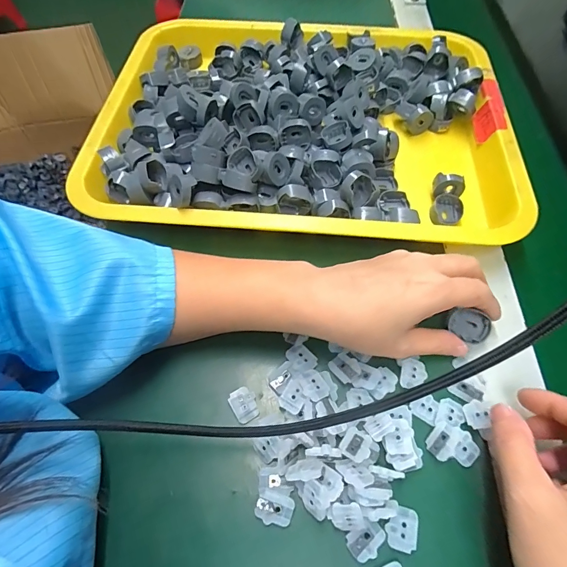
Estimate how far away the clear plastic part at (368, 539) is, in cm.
20.7
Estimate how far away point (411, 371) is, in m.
0.25
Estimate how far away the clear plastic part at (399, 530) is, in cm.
21.1
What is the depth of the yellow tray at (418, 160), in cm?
36.3
